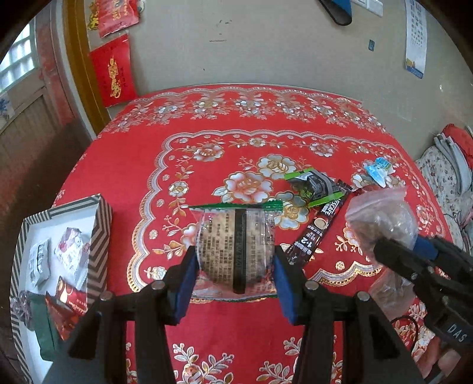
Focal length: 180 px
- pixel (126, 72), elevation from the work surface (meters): 0.10
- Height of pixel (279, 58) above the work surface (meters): 0.10
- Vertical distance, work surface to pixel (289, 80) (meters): 0.02
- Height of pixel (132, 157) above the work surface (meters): 0.00
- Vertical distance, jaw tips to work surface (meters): 0.05
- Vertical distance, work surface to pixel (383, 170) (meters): 0.02
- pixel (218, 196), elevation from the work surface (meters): 0.00
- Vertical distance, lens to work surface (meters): 0.18
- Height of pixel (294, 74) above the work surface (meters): 0.04
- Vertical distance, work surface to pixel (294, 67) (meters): 0.07
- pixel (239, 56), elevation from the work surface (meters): 0.10
